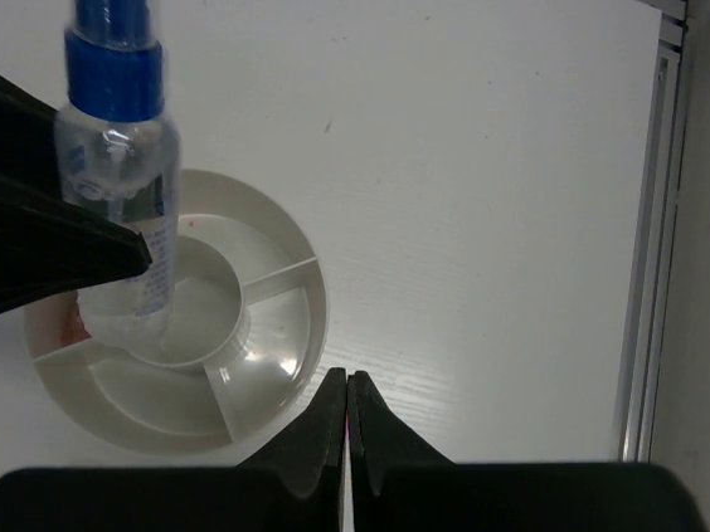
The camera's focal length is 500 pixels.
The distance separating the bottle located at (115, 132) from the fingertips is 9.1cm.
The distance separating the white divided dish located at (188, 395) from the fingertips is 19.5cm.
